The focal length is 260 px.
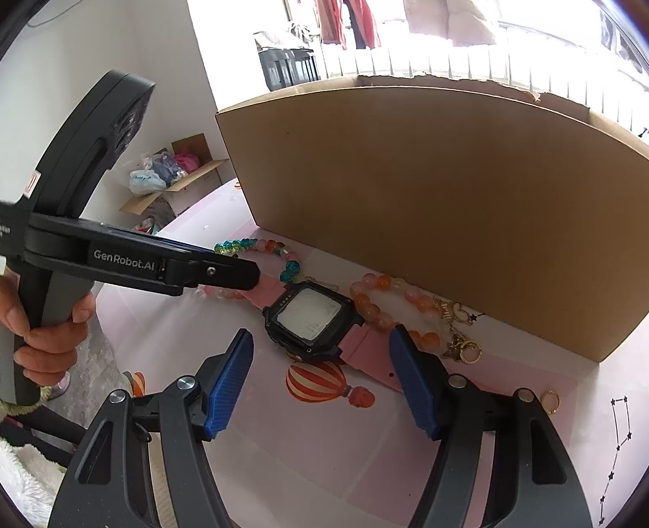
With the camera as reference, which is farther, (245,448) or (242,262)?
(242,262)

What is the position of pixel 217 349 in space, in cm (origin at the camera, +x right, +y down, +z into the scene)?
(-6.7, 5.3, 14.3)

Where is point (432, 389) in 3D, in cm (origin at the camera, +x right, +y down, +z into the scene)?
(3.6, 4.2, 7.2)

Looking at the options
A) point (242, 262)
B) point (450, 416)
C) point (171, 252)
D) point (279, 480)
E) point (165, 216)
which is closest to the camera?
point (450, 416)

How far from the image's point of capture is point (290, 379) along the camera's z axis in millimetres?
122

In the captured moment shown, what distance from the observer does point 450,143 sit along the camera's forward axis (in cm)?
8.6

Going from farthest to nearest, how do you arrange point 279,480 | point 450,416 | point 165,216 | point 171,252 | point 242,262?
point 165,216 → point 242,262 → point 171,252 → point 279,480 → point 450,416

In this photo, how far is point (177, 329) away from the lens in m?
0.160

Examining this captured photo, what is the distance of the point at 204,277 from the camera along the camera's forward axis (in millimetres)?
143

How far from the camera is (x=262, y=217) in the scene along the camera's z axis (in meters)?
0.219

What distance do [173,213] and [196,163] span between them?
0.847ft

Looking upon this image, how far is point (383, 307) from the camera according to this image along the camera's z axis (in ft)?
0.473

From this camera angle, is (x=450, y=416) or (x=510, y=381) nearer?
(x=450, y=416)

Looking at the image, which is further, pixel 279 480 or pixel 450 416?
pixel 279 480

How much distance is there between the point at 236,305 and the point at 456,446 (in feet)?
0.511

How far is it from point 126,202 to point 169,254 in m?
1.295

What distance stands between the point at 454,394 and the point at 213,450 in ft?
0.375

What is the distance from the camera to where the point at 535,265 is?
0.094m

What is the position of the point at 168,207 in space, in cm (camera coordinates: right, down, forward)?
(-67.7, -24.9, 94.3)

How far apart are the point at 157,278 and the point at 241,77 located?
1071 millimetres

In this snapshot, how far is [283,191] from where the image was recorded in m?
0.175

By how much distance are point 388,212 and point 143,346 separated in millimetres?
195

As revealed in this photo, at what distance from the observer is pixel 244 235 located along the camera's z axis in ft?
0.768
